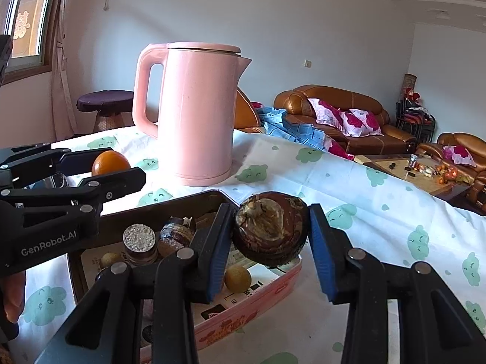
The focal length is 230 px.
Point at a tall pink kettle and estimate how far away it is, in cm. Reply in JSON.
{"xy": [192, 132], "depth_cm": 33.7}
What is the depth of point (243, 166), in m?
0.44
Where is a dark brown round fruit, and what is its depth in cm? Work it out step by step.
Location: (271, 226)
Opposite edges: (235, 218), (306, 238)
Apparent span = sqrt((306 - 235)^2 + (238 - 218)^2) = 74 px
Actual span: about 3.5 cm
Distance = focal length * actual span / apparent span = 230 * 3.5 / 74 = 10.9 cm
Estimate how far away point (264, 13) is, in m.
2.32
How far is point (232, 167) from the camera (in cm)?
44.1
